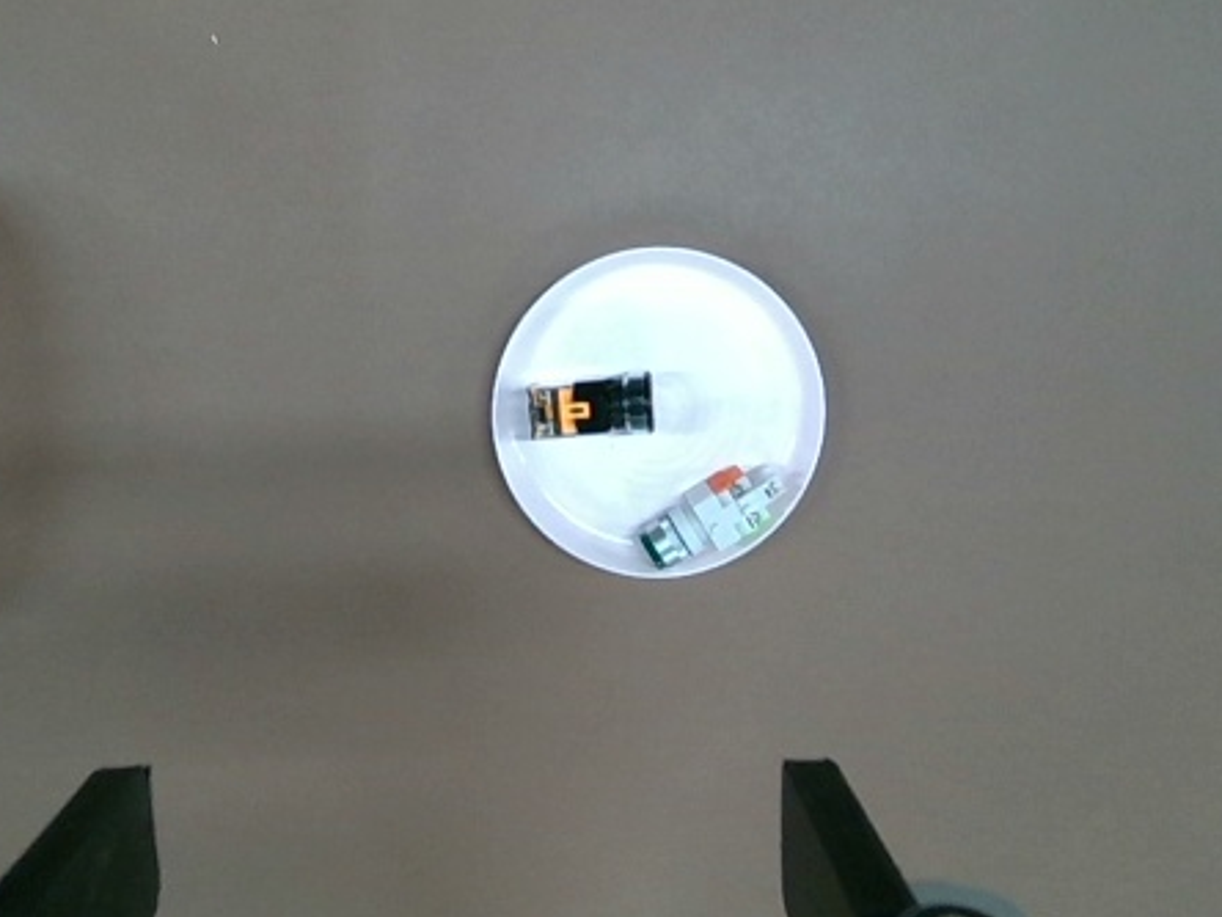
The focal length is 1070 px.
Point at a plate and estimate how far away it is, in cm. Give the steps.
Position in the image: (681, 315)
Opposite edges: (494, 413), (824, 413)
Span in pixels = 824 - 494 = 330 px
True span ≈ 18.3 cm
Distance from the camera = focal length × true span / span in pixels = 1070 × 18.3 / 330 = 59.3 cm
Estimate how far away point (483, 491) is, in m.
0.613
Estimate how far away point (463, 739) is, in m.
0.627
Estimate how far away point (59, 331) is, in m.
0.606
